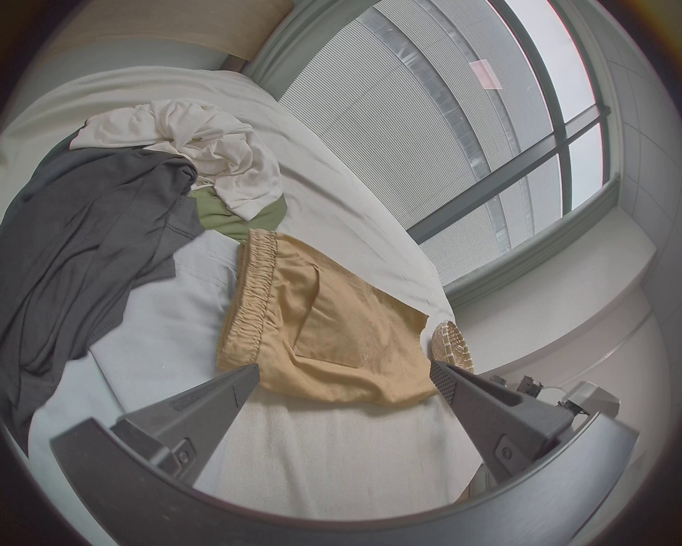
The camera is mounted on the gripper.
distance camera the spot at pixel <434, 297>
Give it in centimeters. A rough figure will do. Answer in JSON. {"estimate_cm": 91}
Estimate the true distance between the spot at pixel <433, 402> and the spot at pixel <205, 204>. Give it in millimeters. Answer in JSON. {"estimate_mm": 620}
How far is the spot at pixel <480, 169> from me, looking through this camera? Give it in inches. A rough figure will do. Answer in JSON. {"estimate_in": 41}
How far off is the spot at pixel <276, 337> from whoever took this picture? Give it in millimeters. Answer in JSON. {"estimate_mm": 169}
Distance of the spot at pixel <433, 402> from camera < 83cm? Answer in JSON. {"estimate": true}
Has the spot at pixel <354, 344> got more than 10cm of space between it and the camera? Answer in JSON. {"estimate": true}
